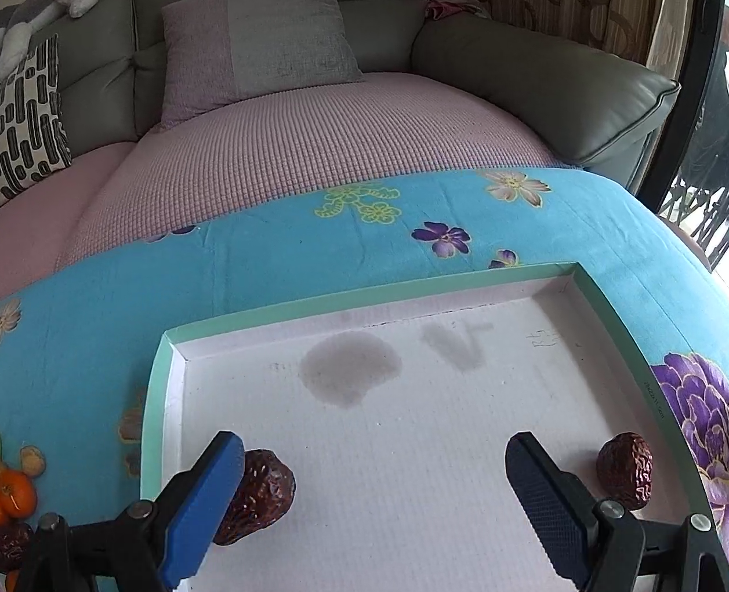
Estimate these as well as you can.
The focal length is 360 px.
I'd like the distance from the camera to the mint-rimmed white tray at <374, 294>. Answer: approximately 21.7 centimeters
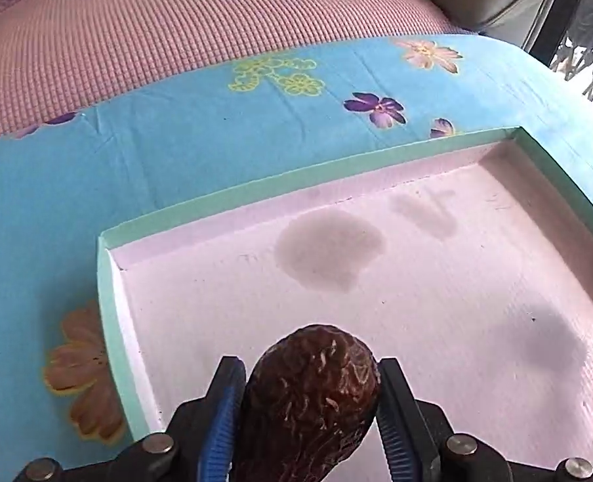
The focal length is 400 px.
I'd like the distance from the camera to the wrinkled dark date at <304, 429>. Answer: approximately 9.5 centimeters
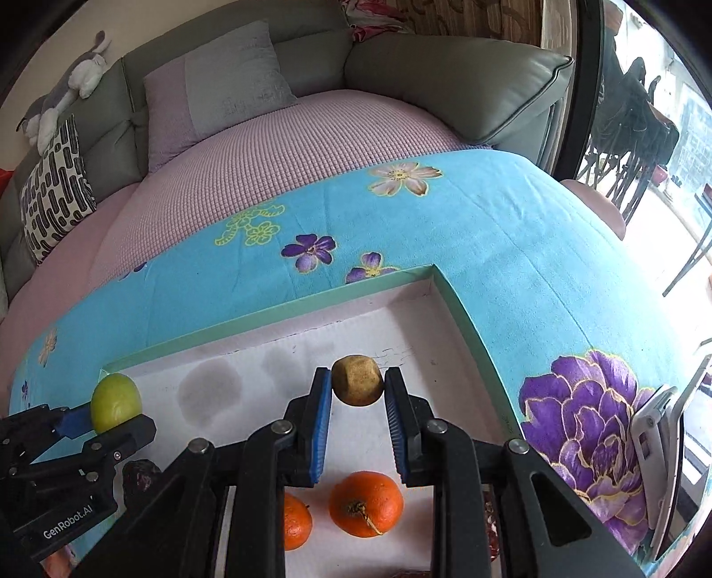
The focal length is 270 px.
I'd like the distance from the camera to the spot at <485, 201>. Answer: approximately 23.4 centimeters
